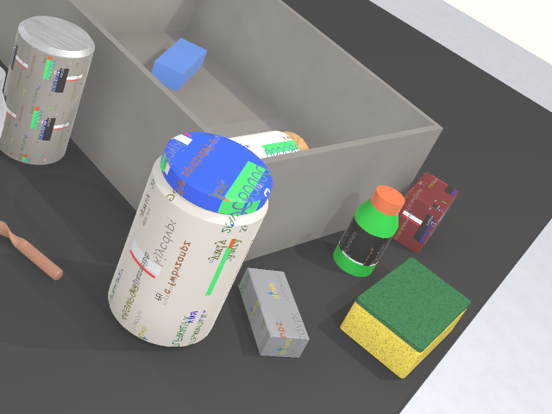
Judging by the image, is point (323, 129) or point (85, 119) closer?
point (85, 119)

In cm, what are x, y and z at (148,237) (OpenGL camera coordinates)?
(-9.1, -2.2, -58.9)

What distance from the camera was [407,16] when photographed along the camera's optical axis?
15.413ft

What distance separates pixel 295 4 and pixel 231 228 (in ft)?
2.815

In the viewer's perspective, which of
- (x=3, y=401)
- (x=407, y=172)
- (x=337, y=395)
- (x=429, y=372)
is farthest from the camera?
(x=407, y=172)

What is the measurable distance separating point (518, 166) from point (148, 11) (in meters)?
0.558

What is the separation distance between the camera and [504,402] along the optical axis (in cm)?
228.5

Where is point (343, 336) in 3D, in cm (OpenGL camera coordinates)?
(6.0, -11.5, -73.1)

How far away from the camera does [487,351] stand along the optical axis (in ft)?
8.014

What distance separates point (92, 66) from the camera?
0.769m

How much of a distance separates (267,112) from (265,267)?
29.7cm

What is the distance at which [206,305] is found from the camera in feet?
2.030

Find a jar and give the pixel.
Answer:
(189,238)

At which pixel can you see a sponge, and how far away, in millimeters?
(404, 316), 720 millimeters

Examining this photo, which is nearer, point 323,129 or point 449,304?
point 449,304

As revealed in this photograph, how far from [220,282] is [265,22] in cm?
48.7

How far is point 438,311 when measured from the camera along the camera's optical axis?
0.744 meters

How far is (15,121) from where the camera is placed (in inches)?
28.69

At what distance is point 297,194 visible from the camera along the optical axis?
74.7 centimetres
